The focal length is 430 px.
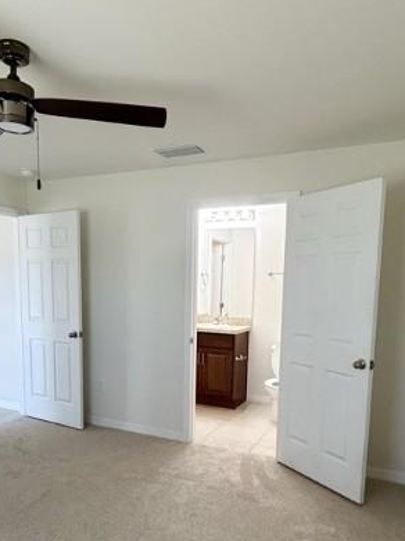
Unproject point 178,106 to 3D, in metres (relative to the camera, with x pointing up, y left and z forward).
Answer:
(0.91, 0.15, 2.71)

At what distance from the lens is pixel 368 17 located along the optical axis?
1887 mm

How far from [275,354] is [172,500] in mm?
2683

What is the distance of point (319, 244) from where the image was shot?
321cm

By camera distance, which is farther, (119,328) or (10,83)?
(119,328)

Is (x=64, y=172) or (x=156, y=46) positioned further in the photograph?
(x=64, y=172)

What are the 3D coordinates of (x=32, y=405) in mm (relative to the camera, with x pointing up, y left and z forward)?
(-1466, 1824, 4347)

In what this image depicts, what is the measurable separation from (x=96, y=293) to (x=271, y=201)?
1.89 meters

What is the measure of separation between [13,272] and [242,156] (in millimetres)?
2741

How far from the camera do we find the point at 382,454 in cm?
319

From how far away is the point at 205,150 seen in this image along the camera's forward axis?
3545mm

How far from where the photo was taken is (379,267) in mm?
2795

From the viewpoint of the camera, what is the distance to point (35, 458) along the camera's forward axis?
10.8 ft

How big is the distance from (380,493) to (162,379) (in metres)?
2.02

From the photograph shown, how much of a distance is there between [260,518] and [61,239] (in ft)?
9.98

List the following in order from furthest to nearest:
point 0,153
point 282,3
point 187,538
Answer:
point 0,153
point 187,538
point 282,3

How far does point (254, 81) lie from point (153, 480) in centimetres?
263

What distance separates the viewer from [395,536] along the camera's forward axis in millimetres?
2351

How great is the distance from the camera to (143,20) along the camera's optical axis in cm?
190

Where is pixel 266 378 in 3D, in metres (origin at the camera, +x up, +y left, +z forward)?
(-1.38, -0.79, 5.25)

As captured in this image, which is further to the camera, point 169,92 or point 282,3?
point 169,92

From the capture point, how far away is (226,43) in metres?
2.06

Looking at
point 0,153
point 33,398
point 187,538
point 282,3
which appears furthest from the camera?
point 33,398
